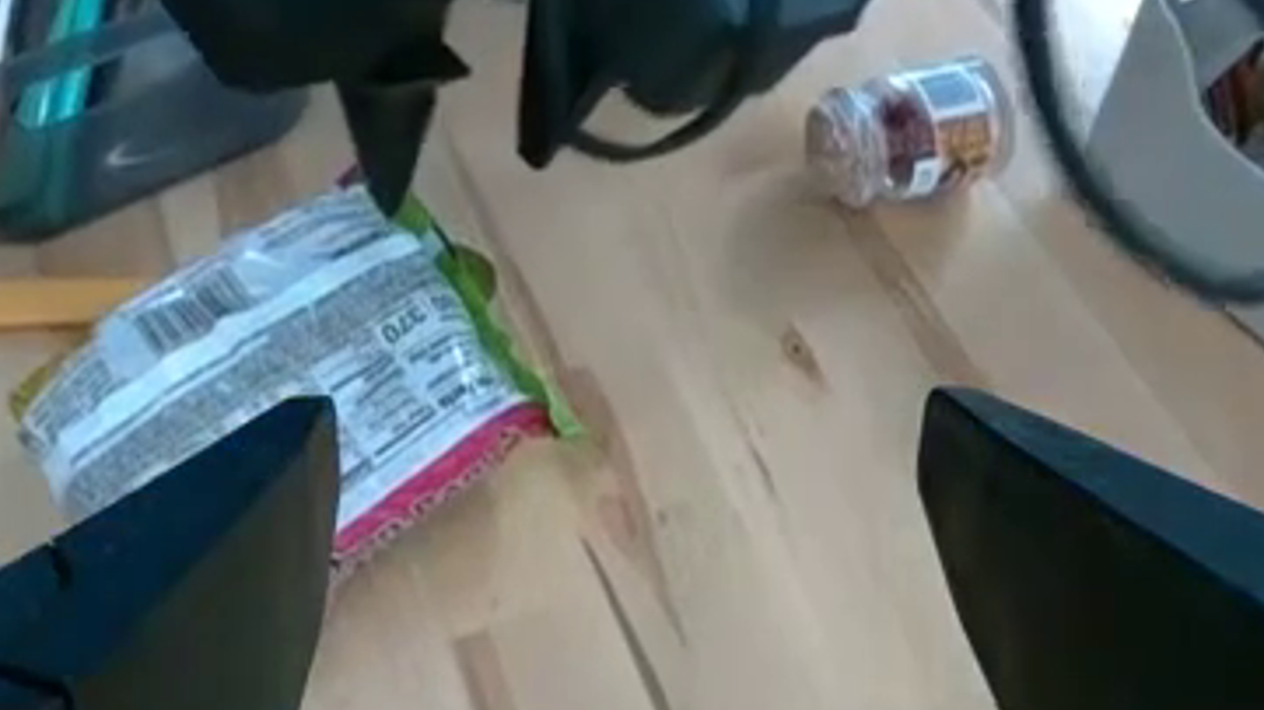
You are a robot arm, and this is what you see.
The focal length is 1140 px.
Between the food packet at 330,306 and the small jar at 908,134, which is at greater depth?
The small jar
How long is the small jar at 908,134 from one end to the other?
63 millimeters
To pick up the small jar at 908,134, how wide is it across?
38 millimeters
